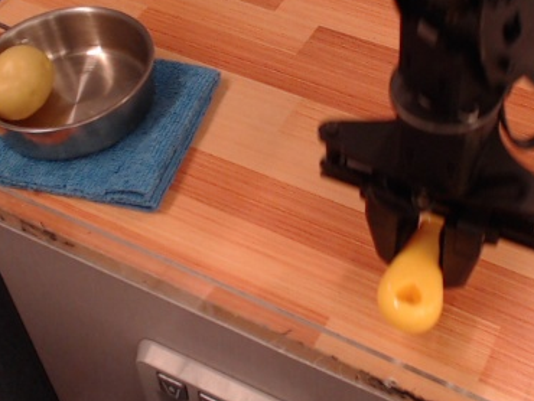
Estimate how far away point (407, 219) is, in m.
0.38
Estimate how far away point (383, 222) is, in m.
0.36
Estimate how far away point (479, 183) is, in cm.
33.5
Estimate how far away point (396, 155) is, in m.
0.34
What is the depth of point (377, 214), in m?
0.36
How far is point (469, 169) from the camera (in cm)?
32.9
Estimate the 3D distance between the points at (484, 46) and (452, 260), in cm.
12.4
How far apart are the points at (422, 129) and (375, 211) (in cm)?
7.0
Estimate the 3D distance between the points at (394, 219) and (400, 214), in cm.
0.7
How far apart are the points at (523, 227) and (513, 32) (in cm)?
9.7
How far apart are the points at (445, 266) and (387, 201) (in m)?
0.04
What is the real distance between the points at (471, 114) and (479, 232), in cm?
6.2
